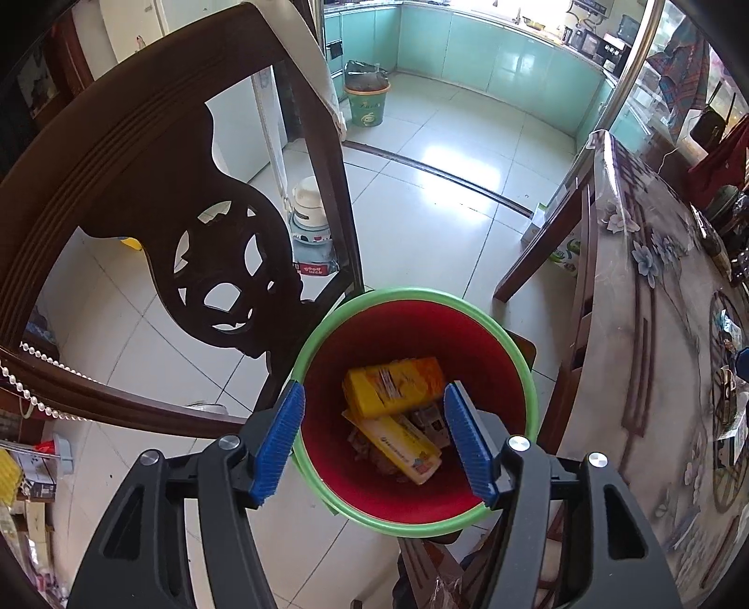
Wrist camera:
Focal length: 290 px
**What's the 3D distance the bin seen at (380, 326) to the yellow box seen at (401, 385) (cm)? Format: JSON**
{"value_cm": 8.2}

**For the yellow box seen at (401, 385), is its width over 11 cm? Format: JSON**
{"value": false}

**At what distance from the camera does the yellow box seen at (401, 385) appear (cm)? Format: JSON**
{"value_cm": 34.8}

